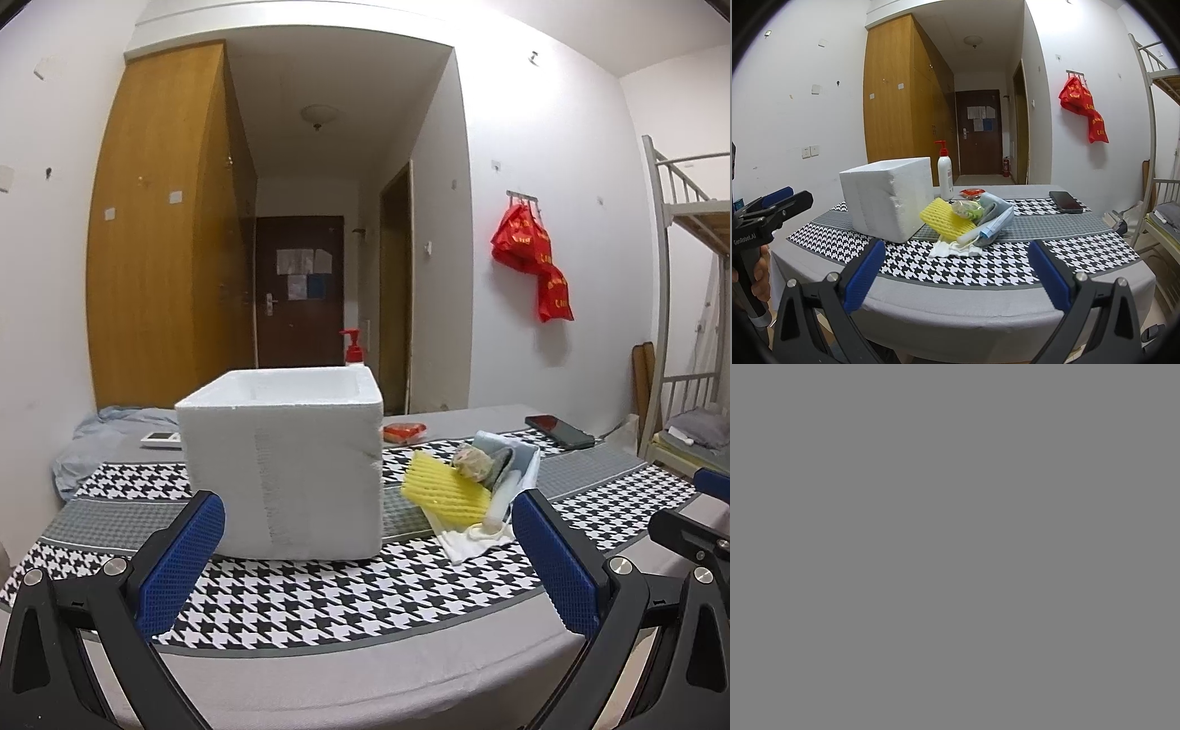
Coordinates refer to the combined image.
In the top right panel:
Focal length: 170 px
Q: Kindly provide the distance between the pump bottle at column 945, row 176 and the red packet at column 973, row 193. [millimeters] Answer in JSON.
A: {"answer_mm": 107}
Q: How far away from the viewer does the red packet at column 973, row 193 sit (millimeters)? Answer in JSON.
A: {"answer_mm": 573}
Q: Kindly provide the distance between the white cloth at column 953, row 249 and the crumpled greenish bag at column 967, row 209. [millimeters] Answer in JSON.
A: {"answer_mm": 82}
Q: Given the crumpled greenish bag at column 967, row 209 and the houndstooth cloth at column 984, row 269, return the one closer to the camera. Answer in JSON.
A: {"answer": "houndstooth cloth"}
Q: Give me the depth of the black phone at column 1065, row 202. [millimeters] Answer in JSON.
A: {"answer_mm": 453}
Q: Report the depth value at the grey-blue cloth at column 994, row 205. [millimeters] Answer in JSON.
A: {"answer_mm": 357}
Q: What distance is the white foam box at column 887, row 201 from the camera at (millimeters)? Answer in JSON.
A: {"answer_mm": 316}
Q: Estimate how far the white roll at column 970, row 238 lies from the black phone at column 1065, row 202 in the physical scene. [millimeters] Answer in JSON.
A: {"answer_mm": 344}
